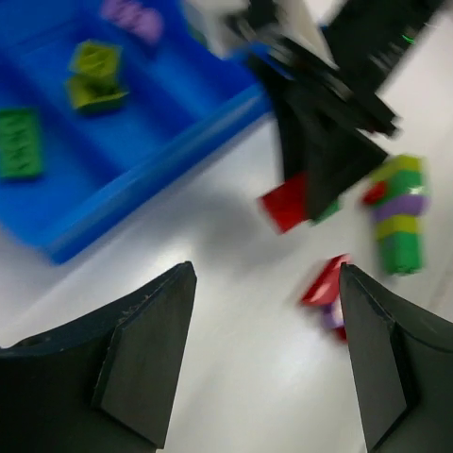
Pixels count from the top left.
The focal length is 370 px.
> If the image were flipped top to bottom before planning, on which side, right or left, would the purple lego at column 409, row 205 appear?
right
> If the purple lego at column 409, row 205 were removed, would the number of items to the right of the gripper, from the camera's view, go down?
yes
